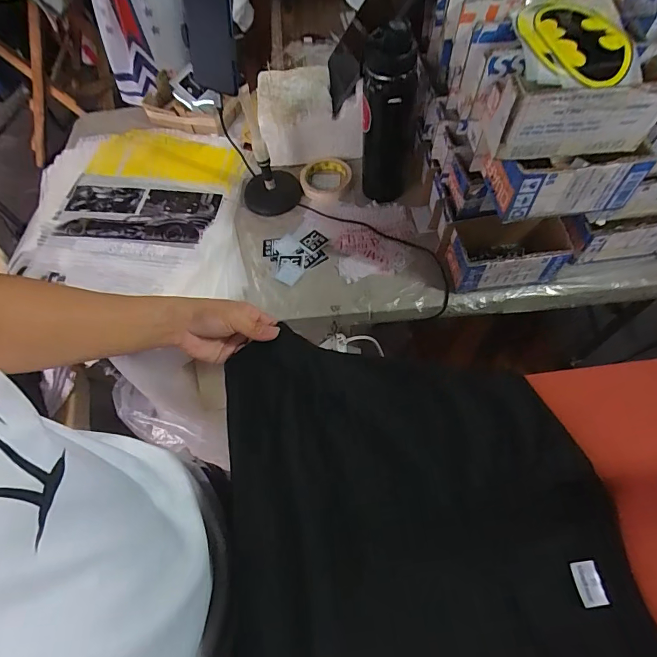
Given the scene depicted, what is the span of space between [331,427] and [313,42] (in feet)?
3.636

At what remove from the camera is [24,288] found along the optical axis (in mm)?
381

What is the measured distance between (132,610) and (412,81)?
66.3 centimetres

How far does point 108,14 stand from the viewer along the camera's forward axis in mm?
1267

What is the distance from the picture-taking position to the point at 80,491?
0.240 metres

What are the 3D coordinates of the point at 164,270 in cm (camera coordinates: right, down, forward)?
(-28.4, -10.1, 70.1)

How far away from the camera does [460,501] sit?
0.415 metres

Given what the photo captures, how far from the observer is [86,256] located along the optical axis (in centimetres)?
72.9

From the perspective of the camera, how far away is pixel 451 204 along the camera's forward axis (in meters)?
0.643

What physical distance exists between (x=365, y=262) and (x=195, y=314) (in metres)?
0.325

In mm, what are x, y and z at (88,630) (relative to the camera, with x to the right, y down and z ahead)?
(-126, 159, 213)

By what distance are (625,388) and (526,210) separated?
0.733ft

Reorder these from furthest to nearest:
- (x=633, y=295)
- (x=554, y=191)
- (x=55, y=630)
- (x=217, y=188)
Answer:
(x=217, y=188) → (x=633, y=295) → (x=554, y=191) → (x=55, y=630)

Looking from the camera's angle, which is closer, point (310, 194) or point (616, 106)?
point (616, 106)

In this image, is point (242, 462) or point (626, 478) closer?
point (626, 478)

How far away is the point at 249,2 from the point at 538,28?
3.980 feet

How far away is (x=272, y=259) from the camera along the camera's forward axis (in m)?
0.713

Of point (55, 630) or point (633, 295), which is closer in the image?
point (55, 630)

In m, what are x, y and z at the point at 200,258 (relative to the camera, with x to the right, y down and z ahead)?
(-0.223, -0.122, 0.706)

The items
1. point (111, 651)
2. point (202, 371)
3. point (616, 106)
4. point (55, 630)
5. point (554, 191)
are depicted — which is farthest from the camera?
point (202, 371)

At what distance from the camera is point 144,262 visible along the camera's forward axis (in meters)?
0.709

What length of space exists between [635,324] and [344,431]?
2.703ft

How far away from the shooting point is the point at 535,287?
0.642 m
